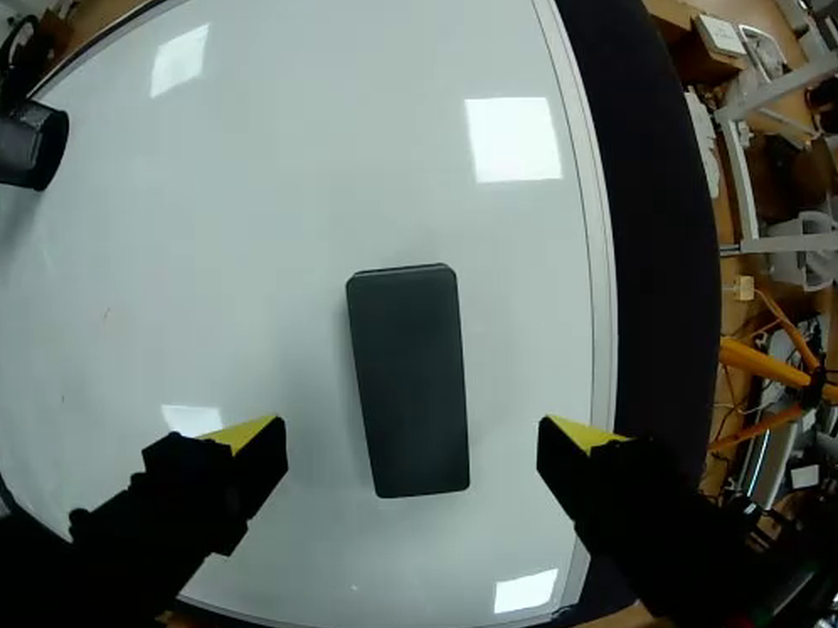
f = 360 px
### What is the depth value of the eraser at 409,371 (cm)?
14.9

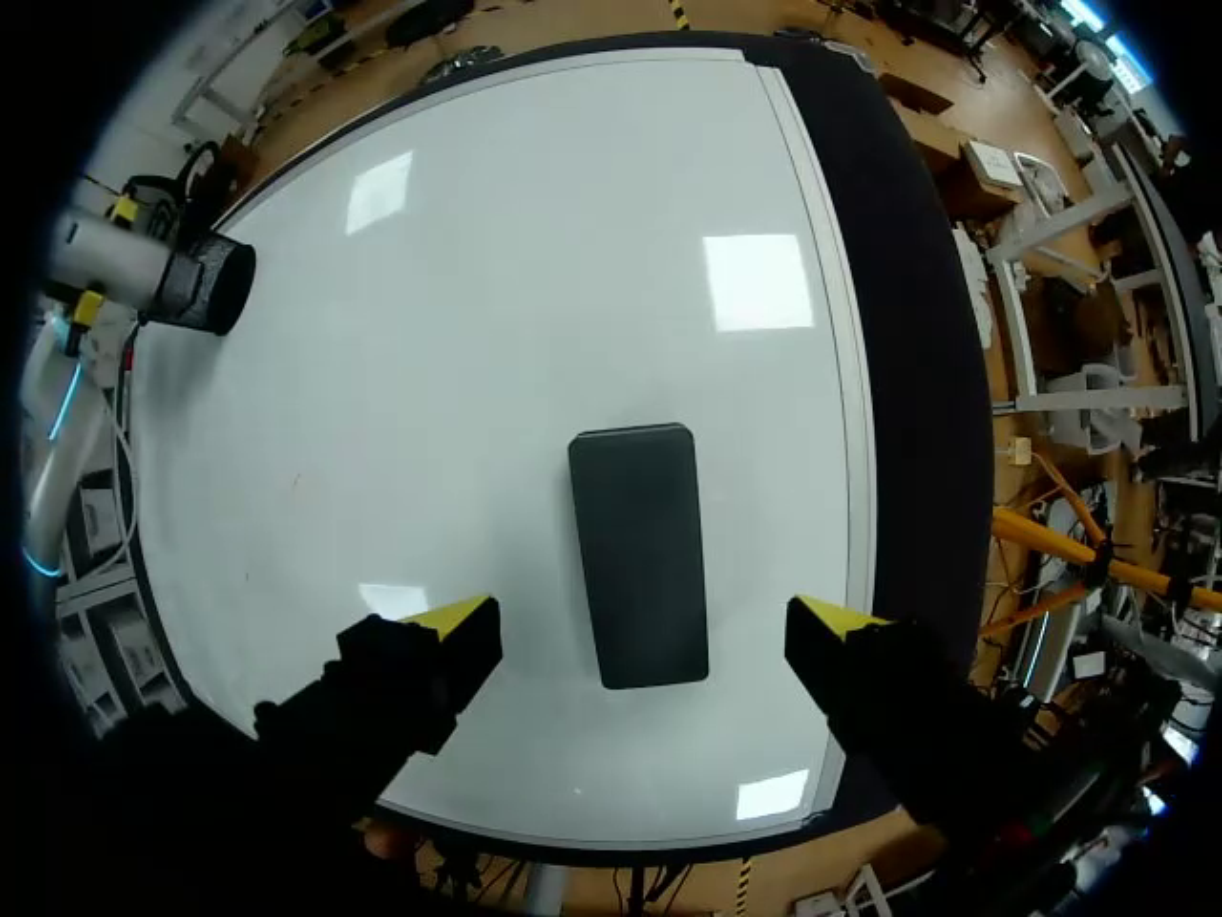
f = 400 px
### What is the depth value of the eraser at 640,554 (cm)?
14.9

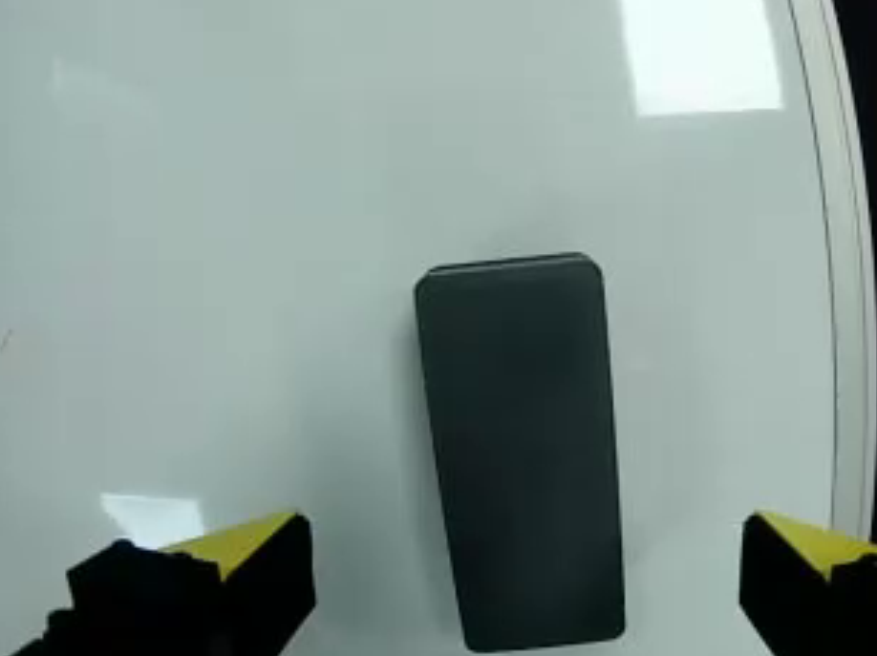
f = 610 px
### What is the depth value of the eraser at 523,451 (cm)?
14.9

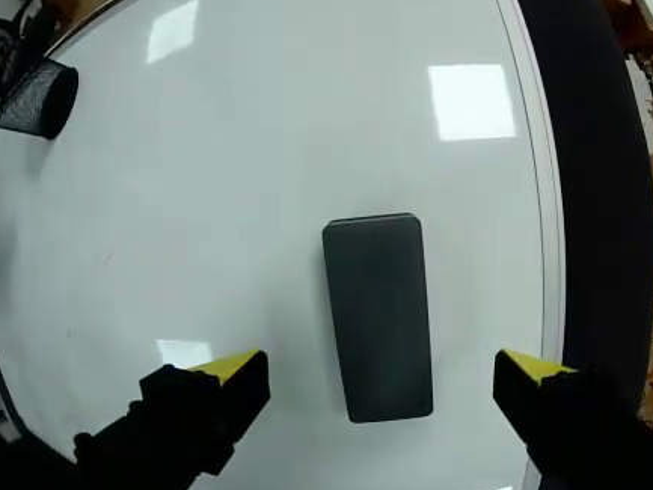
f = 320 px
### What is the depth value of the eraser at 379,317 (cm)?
15.0

